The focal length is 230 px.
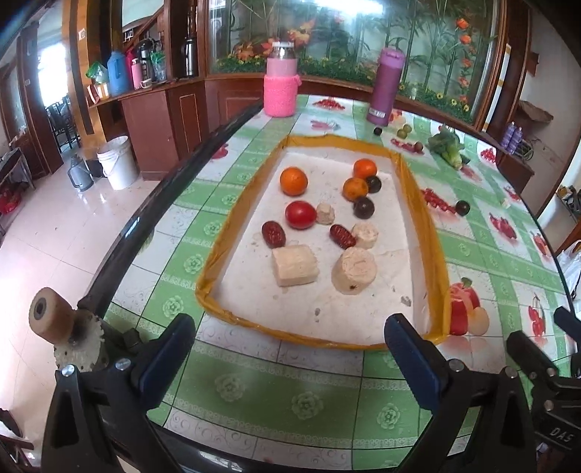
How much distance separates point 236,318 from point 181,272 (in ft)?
0.293

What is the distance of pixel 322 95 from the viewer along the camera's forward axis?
1123mm

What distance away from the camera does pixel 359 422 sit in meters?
0.121

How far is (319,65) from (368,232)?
130.0 centimetres

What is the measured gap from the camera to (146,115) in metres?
1.127

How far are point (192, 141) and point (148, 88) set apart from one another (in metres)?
0.510

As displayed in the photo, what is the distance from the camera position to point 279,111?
472 millimetres

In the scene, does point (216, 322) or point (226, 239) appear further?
point (226, 239)

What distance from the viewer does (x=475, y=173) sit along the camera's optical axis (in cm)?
44.1

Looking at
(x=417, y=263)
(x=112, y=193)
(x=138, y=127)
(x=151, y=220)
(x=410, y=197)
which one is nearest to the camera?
(x=417, y=263)

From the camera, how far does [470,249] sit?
0.249 m

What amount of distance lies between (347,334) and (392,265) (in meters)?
0.092

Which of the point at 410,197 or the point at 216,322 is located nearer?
the point at 216,322

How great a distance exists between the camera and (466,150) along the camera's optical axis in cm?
53.8

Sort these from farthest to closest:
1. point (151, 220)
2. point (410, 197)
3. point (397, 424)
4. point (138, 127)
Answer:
point (138, 127) > point (410, 197) > point (151, 220) > point (397, 424)

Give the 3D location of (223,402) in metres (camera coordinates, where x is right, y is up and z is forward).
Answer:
(-0.048, -0.118, 0.127)

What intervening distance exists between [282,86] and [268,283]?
1.420 feet

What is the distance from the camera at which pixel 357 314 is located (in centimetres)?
17.9

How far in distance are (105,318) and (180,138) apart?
1.467m

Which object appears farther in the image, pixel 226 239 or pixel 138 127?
pixel 138 127

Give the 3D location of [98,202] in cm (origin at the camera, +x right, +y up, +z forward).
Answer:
(-156.1, 30.0, 136.5)

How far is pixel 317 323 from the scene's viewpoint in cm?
17.3

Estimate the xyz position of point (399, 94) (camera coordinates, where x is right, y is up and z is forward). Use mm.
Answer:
(648, 856, 1065)
